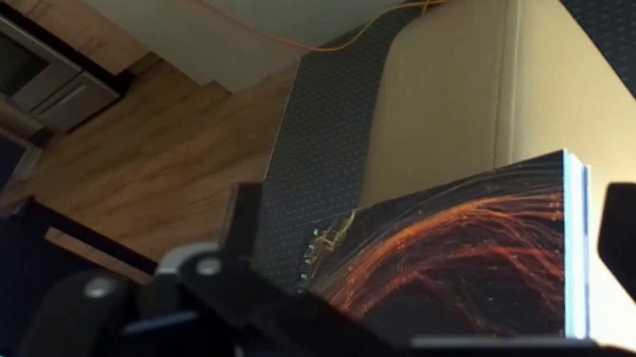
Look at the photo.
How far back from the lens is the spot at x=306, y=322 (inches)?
about 3.7 in

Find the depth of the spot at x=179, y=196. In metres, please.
about 2.197 m

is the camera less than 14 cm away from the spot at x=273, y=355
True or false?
true

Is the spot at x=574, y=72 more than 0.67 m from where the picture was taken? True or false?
false

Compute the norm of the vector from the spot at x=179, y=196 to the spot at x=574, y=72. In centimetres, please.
about 195.6 cm

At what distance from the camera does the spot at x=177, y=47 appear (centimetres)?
about 217.8 cm

